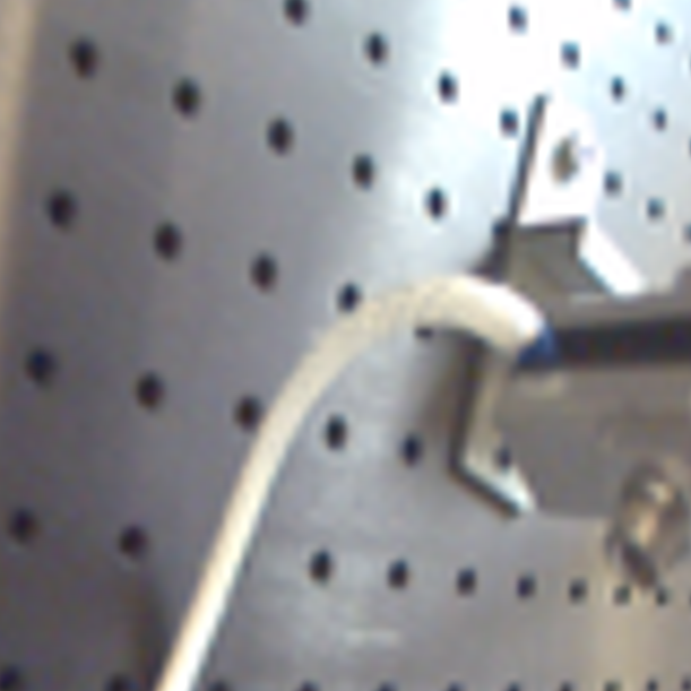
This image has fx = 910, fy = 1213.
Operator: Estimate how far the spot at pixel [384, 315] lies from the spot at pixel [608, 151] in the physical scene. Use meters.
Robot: 0.155
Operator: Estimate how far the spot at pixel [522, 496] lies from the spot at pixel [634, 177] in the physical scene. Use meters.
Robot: 0.096
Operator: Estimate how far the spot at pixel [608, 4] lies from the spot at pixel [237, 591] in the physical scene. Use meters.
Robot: 0.187
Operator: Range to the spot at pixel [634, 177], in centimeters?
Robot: 29.0
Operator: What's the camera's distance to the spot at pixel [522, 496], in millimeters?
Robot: 250
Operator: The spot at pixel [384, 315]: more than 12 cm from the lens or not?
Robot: yes
